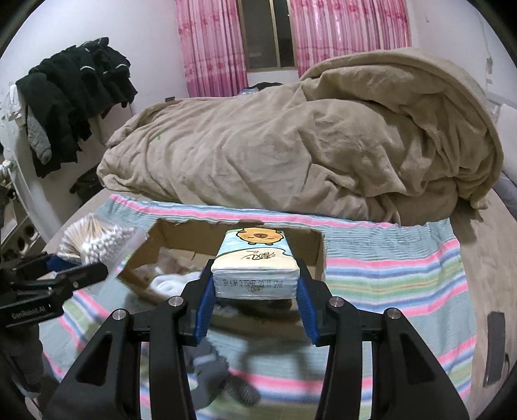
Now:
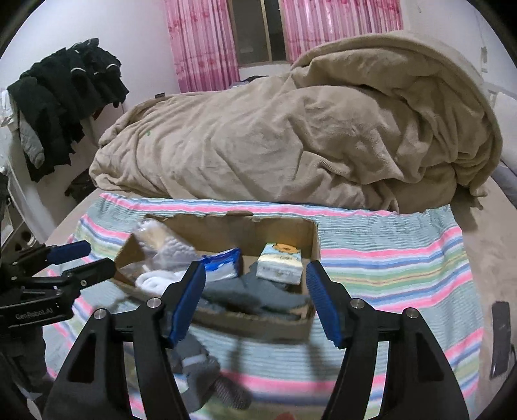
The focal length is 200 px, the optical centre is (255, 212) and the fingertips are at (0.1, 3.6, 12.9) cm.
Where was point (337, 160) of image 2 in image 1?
[343, 173]
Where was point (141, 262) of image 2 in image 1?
[154, 265]
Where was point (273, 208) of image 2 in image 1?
[281, 217]
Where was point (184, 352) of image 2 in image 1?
[195, 352]
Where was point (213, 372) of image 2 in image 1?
[222, 370]
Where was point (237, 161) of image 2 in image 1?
[248, 171]
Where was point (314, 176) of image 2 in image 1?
[322, 188]
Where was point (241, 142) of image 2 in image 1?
[252, 153]
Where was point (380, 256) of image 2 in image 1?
[381, 266]
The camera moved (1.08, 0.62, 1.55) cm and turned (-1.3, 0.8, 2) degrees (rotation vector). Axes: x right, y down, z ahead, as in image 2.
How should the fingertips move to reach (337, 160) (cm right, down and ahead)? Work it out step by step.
Match in image 1: (343, 173)
Lens distortion: small
With the camera's turn undone = (343, 173) rotated by (1.3, -0.8, -2) degrees = (339, 166)
Parallax in y = 166 − 160 = 6 px, too small to triangulate
Estimated depth ≈ 30.7 cm
Right of the camera ≈ 13.7 cm
Down from the camera ≈ -8.6 cm
From the fingertips = (right, down, depth) − fingertips = (13.7, -8.6, 30.7) − (0.1, 3.6, 12.9) = (13.6, -12.2, 17.8) cm
If I closed now, would that point be between the fingertips? no
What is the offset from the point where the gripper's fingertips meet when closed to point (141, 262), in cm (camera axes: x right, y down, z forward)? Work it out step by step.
Match in image 1: (154, 265)
Lens distortion: too large to triangulate
Estimated depth ≈ 22.6 cm
Right of the camera ≈ -15.0 cm
Down from the camera ≈ 6.7 cm
From the fingertips = (right, down, depth) − fingertips = (-15.0, 6.7, 22.6) − (0.1, 3.6, 12.9) = (-15.1, 3.1, 9.7) cm
If I closed now, would that point be between the fingertips? no
